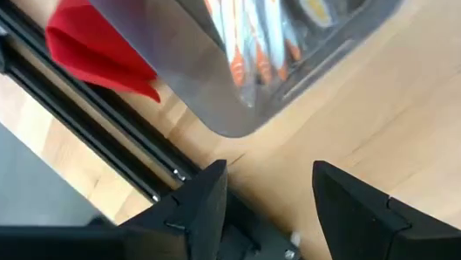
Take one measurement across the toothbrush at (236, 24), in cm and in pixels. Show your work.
Real size ≈ 1.4 cm
Opposite edges: (223, 25), (244, 24)
Size in pixels = √((244 - 223)² + (25 - 24)²) = 21 px
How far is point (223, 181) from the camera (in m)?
0.092
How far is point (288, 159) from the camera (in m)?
0.266
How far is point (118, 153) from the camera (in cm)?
32.3
